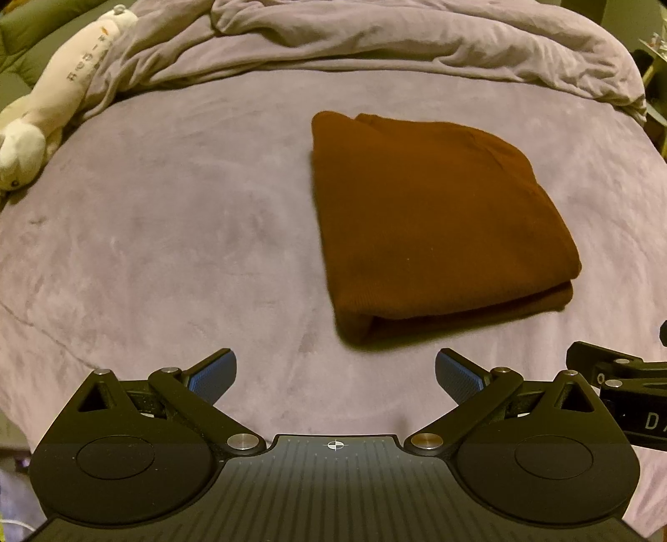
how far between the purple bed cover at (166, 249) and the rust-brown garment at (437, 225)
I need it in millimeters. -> 270
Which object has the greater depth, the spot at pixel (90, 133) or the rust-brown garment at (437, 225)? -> spot at pixel (90, 133)
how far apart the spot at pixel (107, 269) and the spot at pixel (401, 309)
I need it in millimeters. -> 321
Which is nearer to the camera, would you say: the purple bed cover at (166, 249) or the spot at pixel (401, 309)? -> spot at pixel (401, 309)
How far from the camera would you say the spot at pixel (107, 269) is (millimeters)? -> 290
